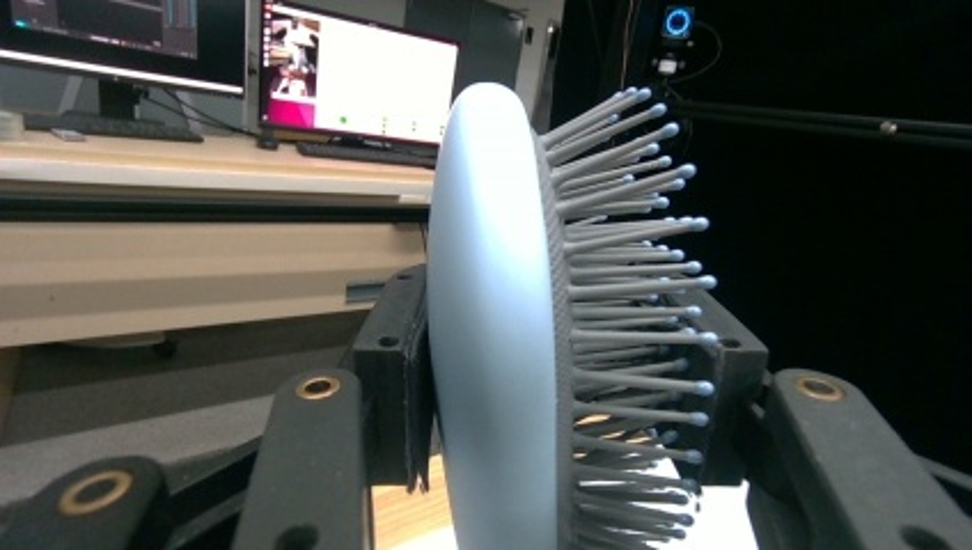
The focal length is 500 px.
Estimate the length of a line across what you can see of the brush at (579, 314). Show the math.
Physical span ≈ 4.6 cm
Endpoints: (430, 317), (700, 312)
Span in the image = √((700 − 430)² + (317 − 312)²) = 270 px
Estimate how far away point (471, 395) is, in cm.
7.2
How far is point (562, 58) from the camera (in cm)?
129.6
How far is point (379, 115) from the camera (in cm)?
159.8
